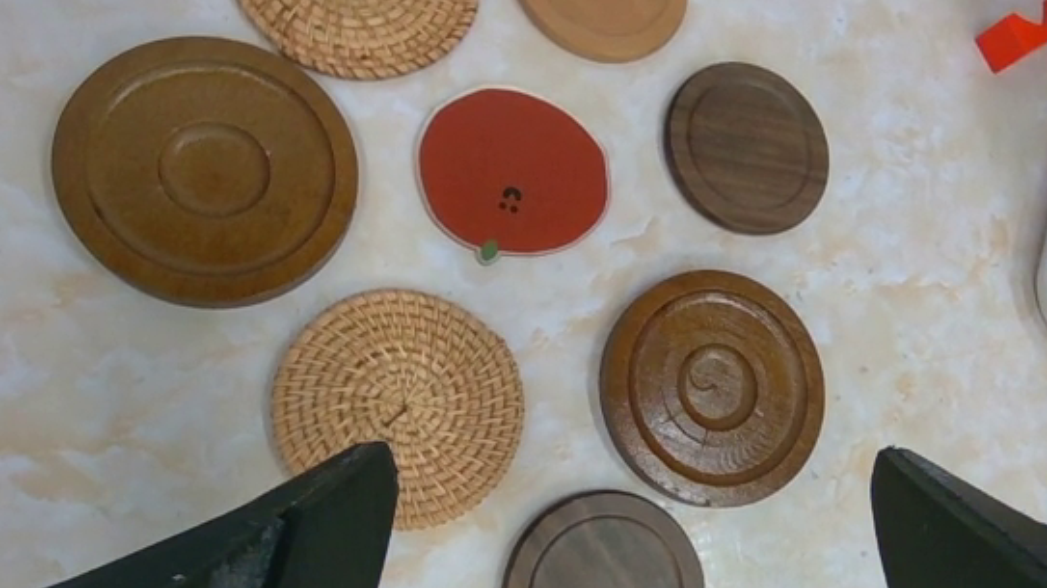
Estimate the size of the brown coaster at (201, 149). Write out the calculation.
Physical size ≈ 11.0 cm
Edges: (205, 37), (205, 305)
Size in the image = 305 - 37 = 268 px
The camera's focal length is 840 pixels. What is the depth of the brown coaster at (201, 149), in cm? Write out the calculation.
Depth = focal length × physical size / size in the image = 840 × 11.0 / 268 = 34.5 cm
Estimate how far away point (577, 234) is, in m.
0.380
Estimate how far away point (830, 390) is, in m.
0.413
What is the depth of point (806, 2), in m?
0.449
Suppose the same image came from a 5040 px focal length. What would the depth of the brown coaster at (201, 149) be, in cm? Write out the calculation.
Depth = focal length × physical size / size in the image = 5040 × 11.0 / 268 = 206.9 cm
